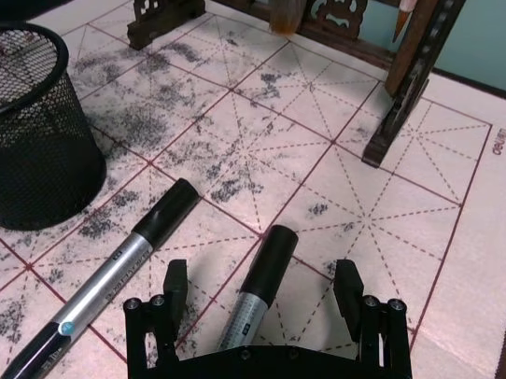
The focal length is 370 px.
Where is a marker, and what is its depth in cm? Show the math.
Position in the image: (156, 227)
Endpoints: (91, 277), (113, 297)
Span in the image = sqrt((113 - 91)^2 + (297 - 277)^2) = 30 px
Actual span ≈ 1.6 cm
Depth = focal length * actual span / span in the image = 370 * 1.6 / 30 = 19.7 cm
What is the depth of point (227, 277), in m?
0.214
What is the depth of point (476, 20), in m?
0.320
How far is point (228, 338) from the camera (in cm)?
18.0
